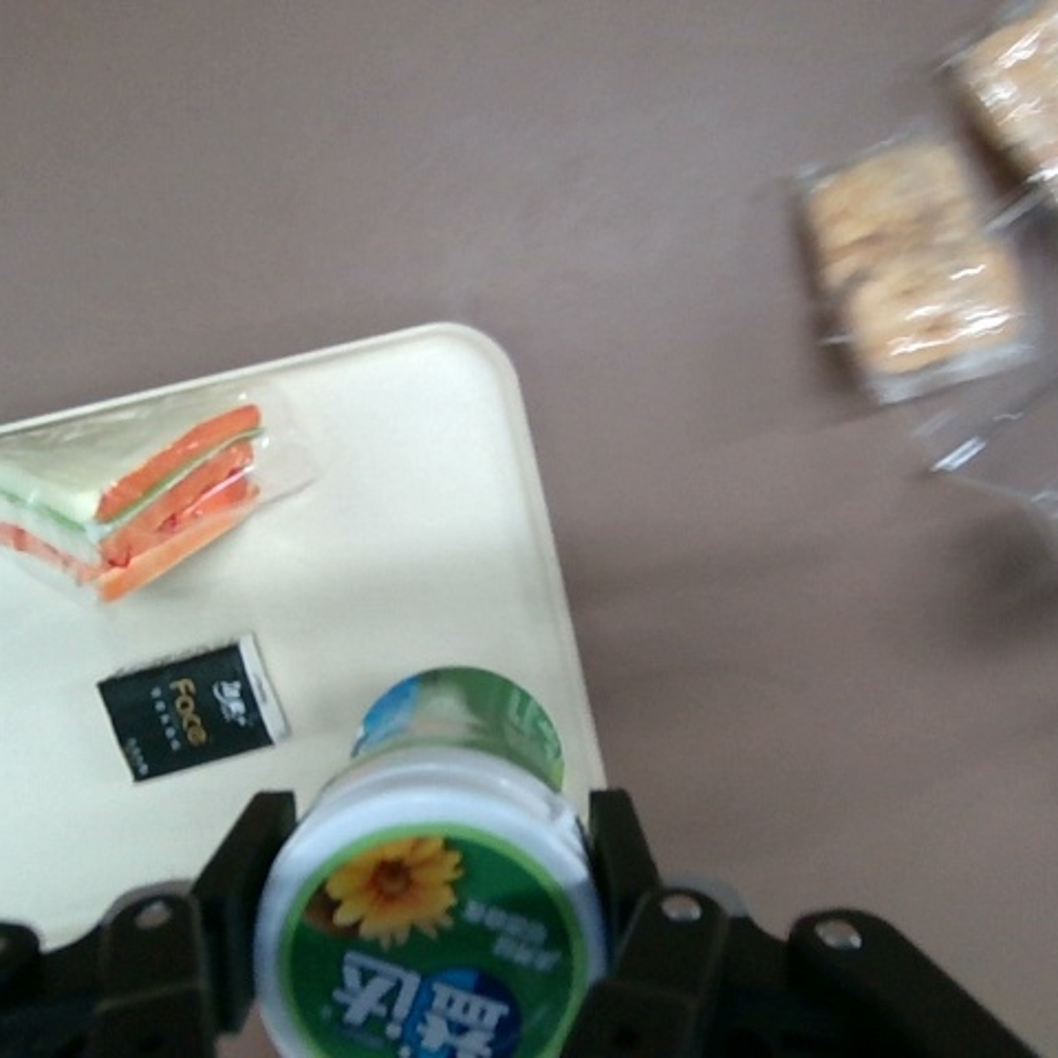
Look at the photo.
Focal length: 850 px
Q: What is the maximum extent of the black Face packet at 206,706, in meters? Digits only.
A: 0.08
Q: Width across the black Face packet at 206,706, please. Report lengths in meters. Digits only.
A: 0.05
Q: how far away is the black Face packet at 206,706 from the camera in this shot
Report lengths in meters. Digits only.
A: 0.40
